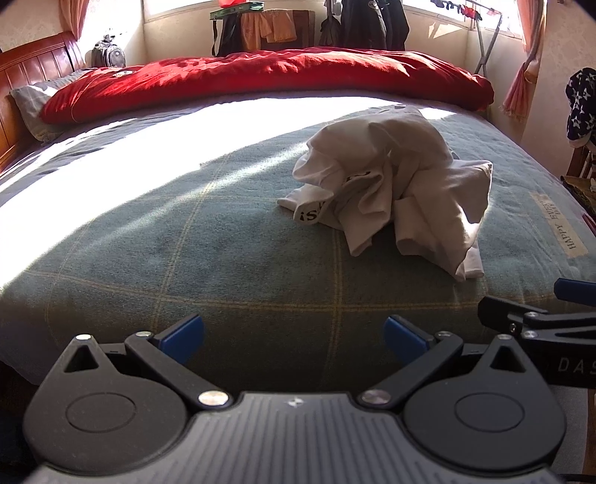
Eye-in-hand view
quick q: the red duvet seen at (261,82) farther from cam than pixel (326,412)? yes
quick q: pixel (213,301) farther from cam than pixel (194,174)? no
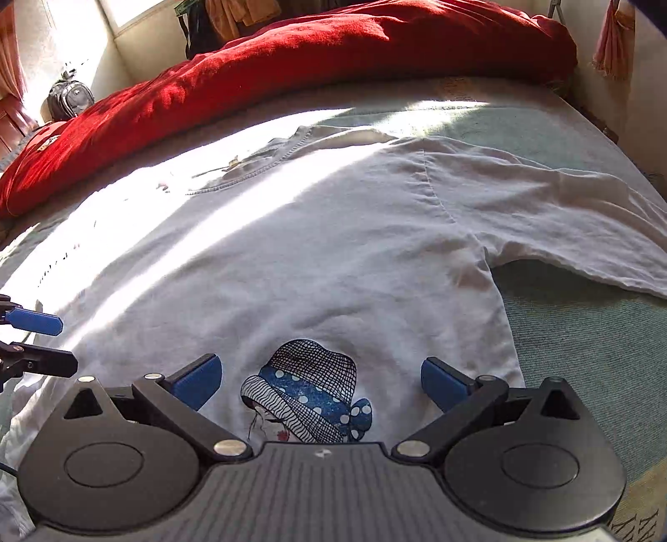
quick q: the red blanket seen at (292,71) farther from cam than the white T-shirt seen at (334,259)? yes
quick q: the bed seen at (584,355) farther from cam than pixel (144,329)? no
